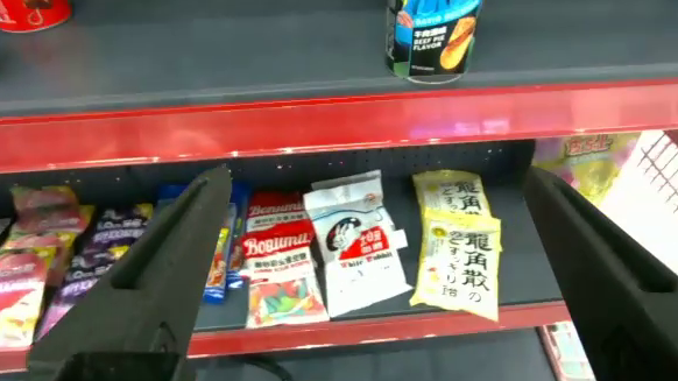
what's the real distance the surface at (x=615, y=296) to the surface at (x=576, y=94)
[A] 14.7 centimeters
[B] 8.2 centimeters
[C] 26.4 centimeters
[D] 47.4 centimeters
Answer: C
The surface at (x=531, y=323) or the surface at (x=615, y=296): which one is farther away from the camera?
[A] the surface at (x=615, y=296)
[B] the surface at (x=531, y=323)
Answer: B
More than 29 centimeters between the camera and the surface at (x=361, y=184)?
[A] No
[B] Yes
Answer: B
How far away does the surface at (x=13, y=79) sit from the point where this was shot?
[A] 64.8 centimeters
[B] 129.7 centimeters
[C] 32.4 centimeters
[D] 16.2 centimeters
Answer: C
